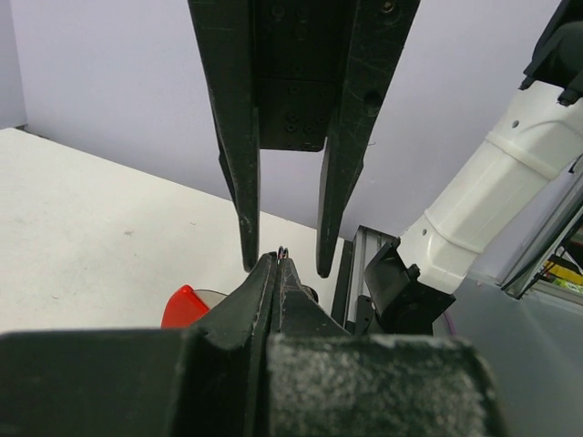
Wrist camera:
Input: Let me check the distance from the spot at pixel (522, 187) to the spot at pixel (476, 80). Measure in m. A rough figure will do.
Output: About 0.32 m apart.
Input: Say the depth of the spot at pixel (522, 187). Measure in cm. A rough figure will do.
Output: Somewhere near 30 cm.
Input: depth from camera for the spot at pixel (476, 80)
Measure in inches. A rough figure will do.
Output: It's roughly 21 in from the lens.
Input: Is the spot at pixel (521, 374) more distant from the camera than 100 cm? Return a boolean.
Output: False
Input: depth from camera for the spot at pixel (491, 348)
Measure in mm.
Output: It's about 515 mm away.
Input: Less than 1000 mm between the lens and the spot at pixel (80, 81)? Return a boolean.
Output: True
